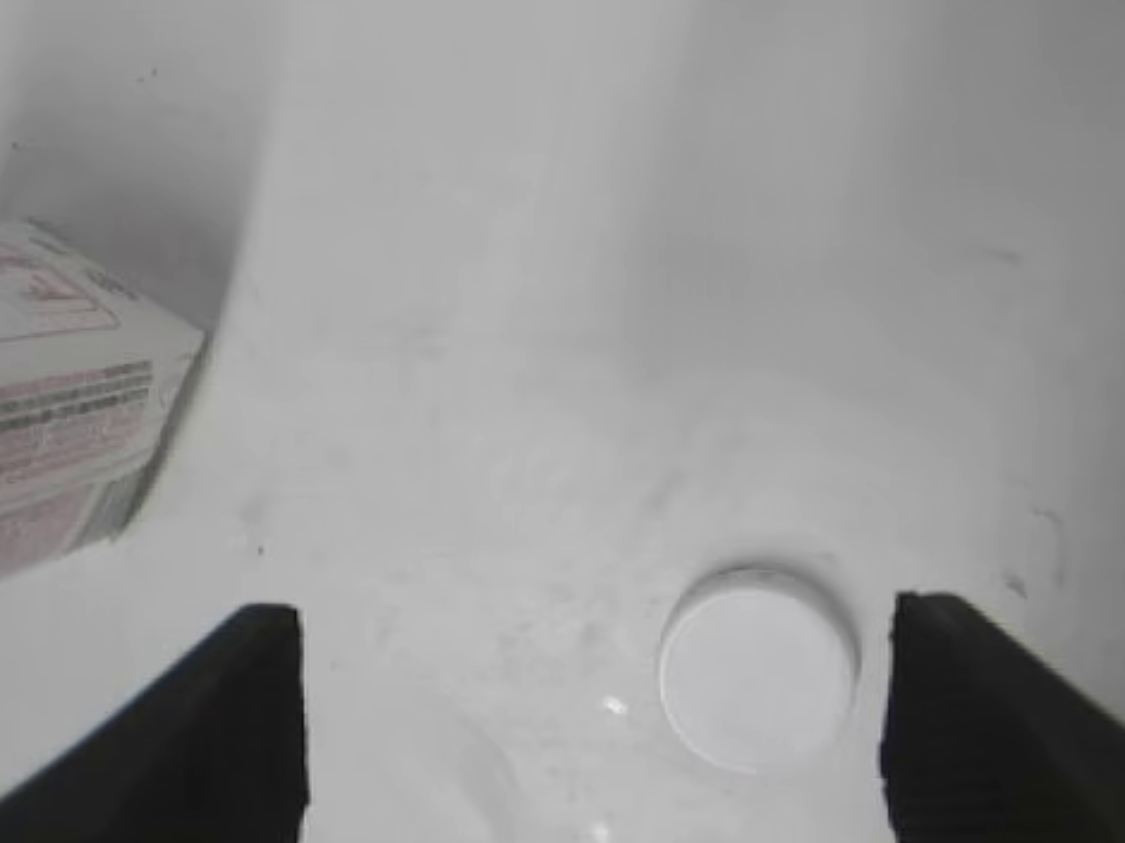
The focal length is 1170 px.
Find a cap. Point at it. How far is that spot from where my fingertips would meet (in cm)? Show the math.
Where the fingertips would meet: at (597, 686), depth ≈ 12.1 cm
Cap: at (757, 666), depth ≈ 23.5 cm
Forward = object depth − fingertip depth = 23.5 − 12.1 = 11.4 cm
Right of the fingertips ≈ 3.1 cm
Down from the fingertips ≈ 2.0 cm
Distance = √(forward² + right² + down²) = √(11.4² + 3.1² + 2.0²) = 12.0 cm
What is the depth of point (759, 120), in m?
0.226
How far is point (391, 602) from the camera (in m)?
0.256
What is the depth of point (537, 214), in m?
0.238
